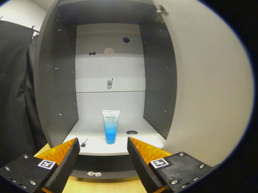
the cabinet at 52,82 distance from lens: 9.1 inches
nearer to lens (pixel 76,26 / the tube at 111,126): The tube at 111,126
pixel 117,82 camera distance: 19.7 inches
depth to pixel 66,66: 13.2 inches
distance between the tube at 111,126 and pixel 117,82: 10.9 inches
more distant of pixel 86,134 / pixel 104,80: Pixel 104,80
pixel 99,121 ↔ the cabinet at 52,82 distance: 12.4 inches
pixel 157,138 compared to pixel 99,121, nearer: Pixel 157,138
